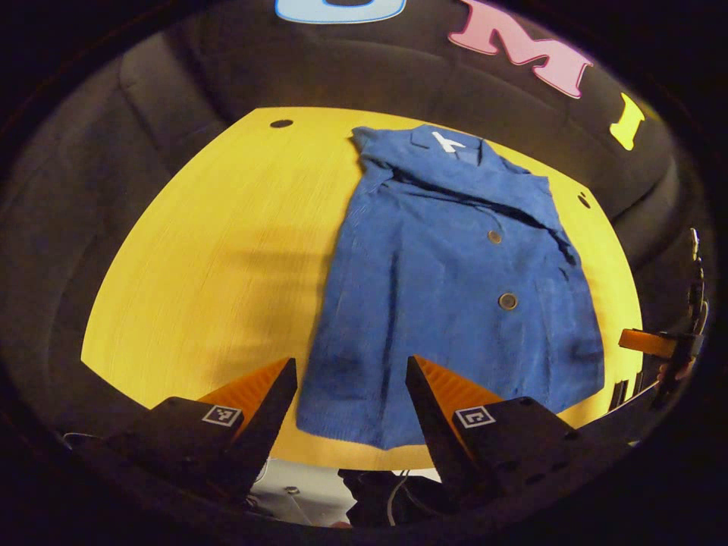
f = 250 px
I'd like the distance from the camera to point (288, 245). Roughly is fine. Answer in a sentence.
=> The camera is separated from point (288, 245) by 0.26 m.
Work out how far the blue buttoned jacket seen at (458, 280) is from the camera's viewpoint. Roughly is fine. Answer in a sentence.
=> By my estimate, the blue buttoned jacket seen at (458, 280) is 0.24 m from the camera.
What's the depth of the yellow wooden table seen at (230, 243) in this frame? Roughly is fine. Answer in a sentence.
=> The yellow wooden table seen at (230, 243) lies at roughly 0.26 m from the camera.
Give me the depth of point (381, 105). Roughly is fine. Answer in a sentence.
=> The depth of point (381, 105) is 0.49 m.
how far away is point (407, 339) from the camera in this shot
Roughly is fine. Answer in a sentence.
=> From the viewpoint of this photo, point (407, 339) is 0.20 m away.
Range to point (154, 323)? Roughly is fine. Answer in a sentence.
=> Measured from the camera, point (154, 323) is 0.19 m away.
